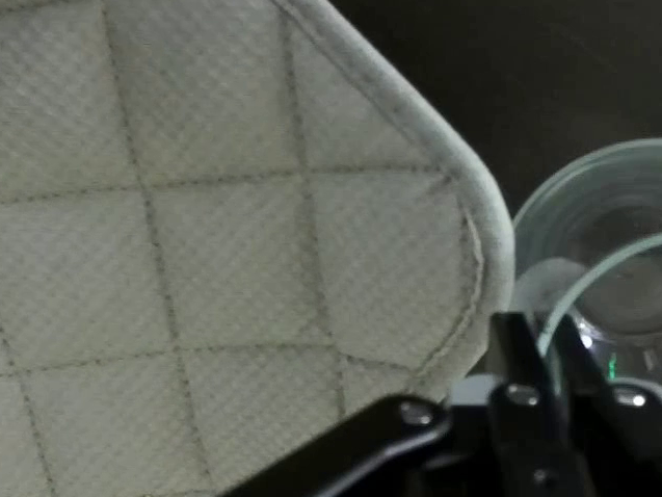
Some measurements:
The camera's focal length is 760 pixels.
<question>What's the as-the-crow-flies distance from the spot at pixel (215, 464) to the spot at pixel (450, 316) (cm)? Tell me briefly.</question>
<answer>Somewhere around 9.5 centimeters.</answer>
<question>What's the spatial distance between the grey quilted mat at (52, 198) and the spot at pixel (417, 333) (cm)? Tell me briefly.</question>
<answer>Around 11.9 centimeters, point to point.</answer>
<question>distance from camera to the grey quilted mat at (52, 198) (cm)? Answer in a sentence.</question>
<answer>It's about 23.8 centimeters away.</answer>
